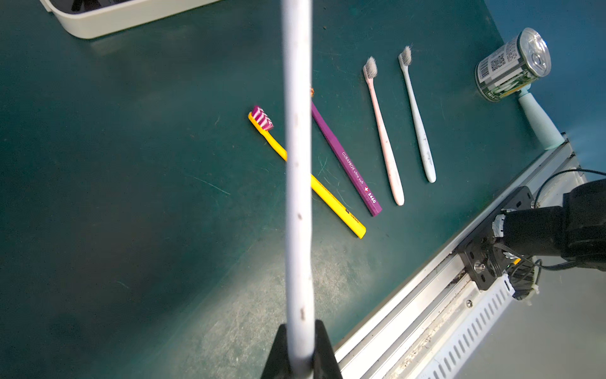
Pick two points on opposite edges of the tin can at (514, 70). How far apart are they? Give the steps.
Physical size ≈ 6.9 cm
Opposite edges: (498, 48), (526, 85)
Size in pixels = √((526 - 498)² + (85 - 48)²) = 46 px
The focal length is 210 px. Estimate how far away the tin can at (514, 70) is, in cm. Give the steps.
Distance from the camera = focal length · physical size / size in pixels = 210 · 6.9 / 46 = 31.5 cm
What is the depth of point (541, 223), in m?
0.26
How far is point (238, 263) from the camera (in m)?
0.20
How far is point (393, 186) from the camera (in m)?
0.27
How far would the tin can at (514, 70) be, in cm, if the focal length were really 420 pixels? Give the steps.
Distance from the camera = focal length · physical size / size in pixels = 420 · 6.9 / 46 = 63.0 cm
